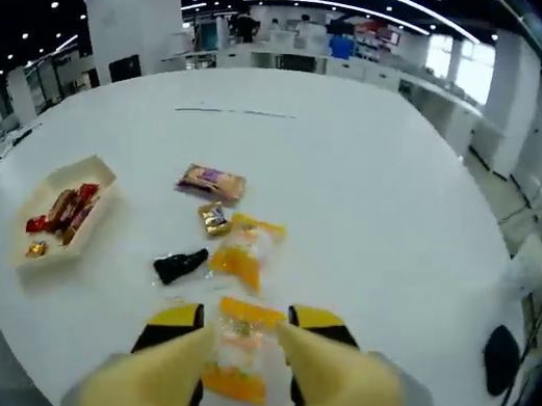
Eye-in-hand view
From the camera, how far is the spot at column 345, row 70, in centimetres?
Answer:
179.3 cm
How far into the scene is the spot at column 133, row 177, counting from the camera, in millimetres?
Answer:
271 mm
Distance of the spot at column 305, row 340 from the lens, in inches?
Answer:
2.7 in
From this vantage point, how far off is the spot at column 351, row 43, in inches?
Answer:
66.3 in
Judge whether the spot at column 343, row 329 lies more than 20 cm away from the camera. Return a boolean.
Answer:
false
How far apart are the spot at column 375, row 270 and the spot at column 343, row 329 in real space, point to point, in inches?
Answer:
5.1 in
